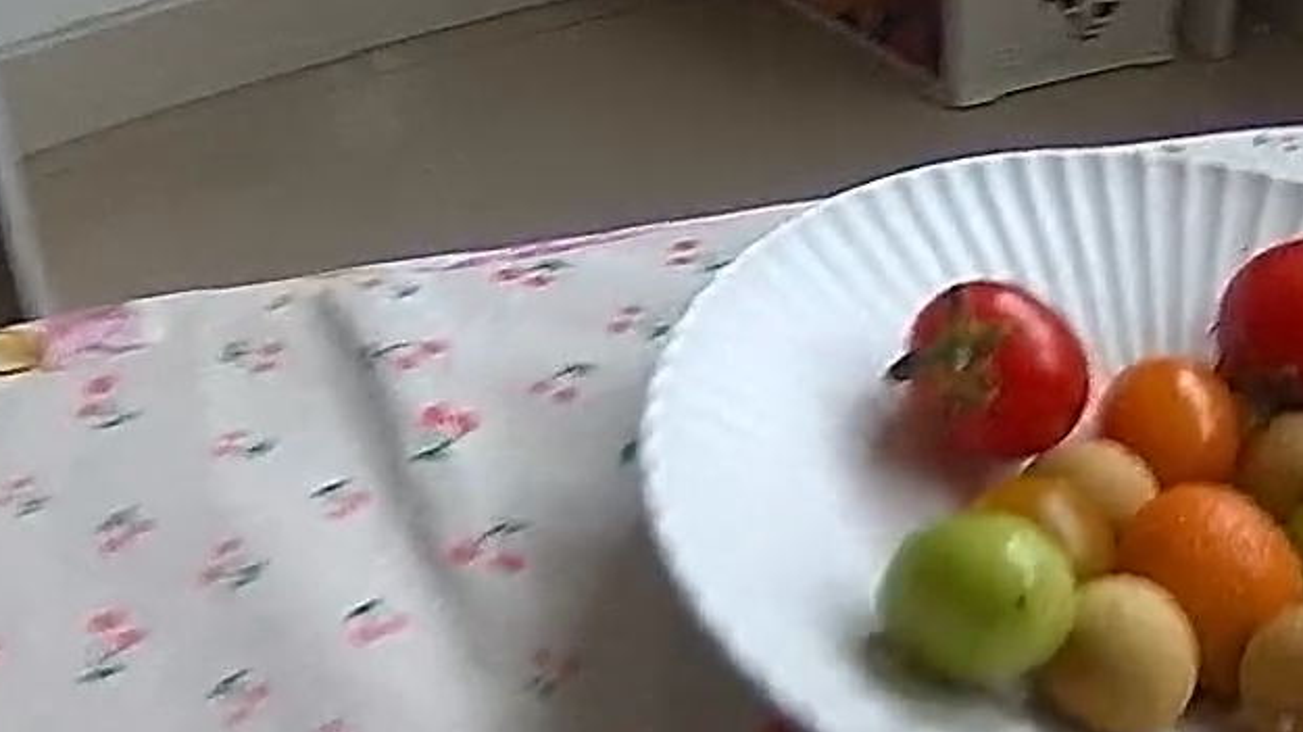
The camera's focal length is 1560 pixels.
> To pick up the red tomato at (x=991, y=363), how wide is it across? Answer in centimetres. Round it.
4 cm wide.
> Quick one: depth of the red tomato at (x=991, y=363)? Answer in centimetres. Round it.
Approximately 29 cm.
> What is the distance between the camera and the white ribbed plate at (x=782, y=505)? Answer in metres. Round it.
Estimated at 0.28 m.
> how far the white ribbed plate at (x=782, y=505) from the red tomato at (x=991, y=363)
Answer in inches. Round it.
Close to 2 in.
